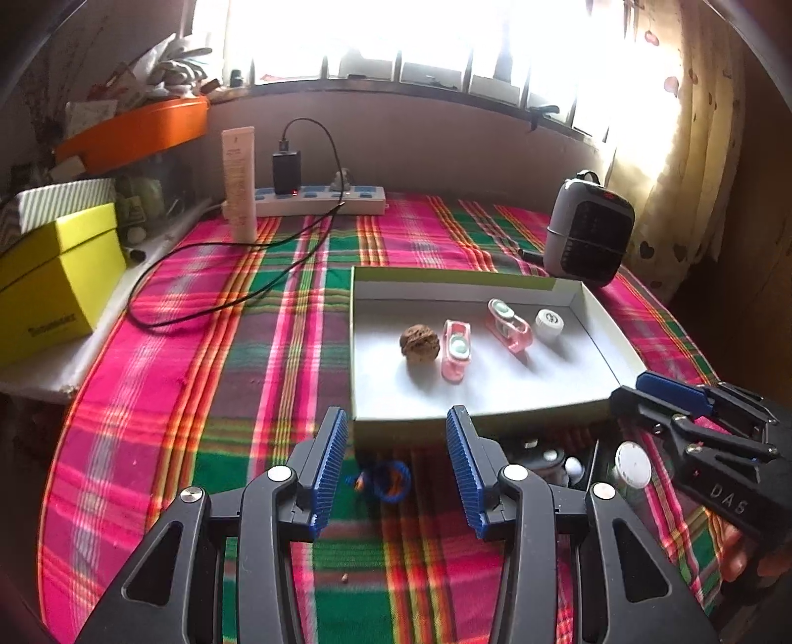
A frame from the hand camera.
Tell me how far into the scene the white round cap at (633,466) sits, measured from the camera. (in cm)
Roughly 13.6 centimetres.
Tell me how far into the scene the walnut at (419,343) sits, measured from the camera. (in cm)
Roughly 20.8 centimetres.
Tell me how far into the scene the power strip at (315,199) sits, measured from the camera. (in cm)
Roughly 40.3 centimetres.
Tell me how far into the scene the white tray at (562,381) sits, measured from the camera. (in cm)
Roughly 22.4 centimetres.
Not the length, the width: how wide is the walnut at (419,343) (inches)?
Somewhere near 1.1 inches.
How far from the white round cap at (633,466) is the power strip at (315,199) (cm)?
About 47.2 centimetres.
